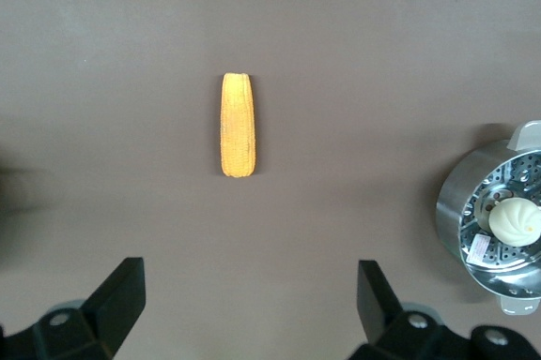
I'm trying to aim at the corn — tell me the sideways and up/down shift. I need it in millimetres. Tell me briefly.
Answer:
The move is 45 mm to the left and 37 mm up.
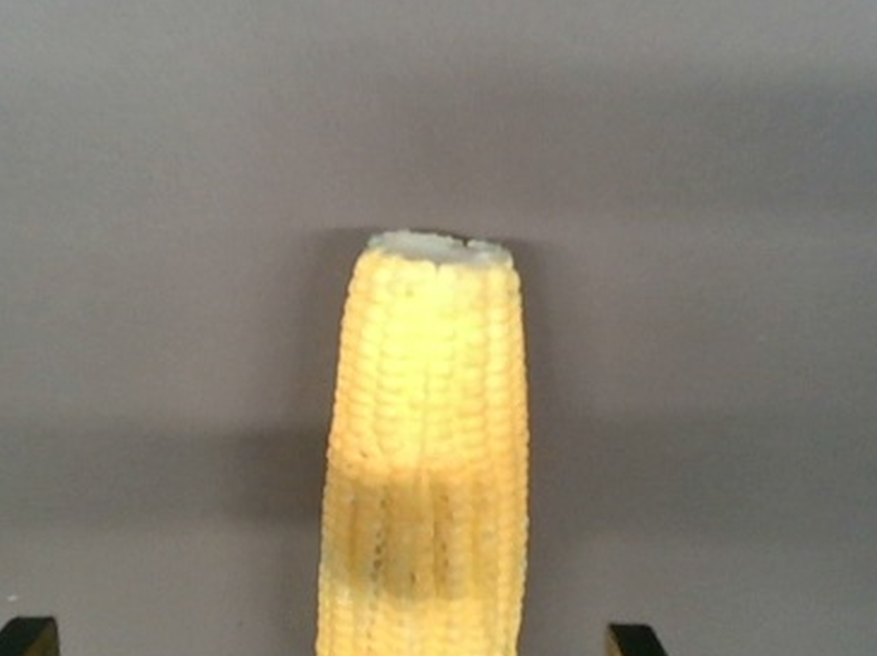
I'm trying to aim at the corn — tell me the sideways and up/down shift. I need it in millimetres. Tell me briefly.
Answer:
The move is 16 mm to the right and 13 mm up.
